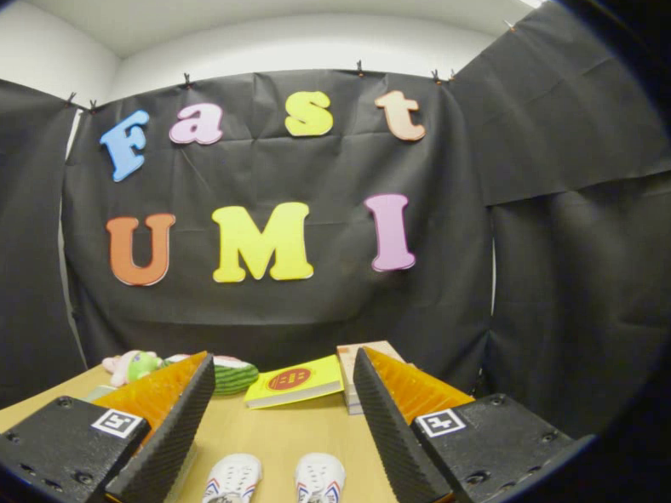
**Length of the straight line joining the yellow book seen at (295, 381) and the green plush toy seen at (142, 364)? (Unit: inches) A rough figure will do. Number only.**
19

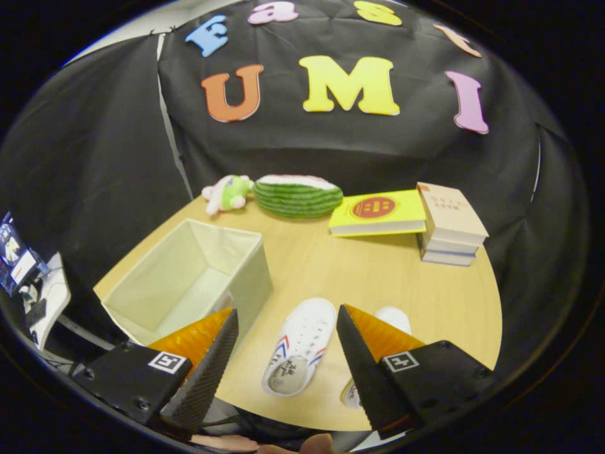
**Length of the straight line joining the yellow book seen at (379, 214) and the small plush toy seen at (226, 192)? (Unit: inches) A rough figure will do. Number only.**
20

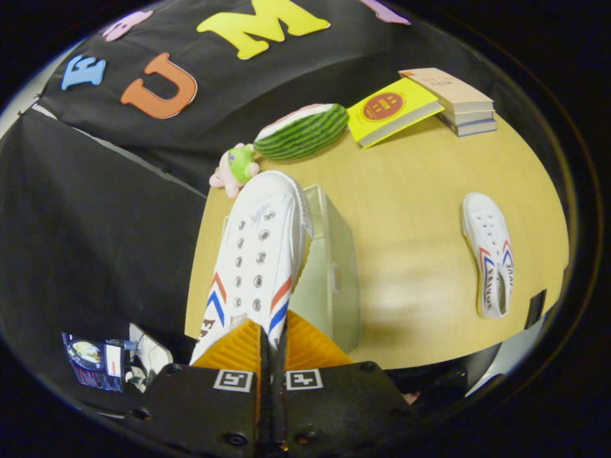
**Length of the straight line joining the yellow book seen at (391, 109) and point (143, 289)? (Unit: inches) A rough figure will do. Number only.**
50

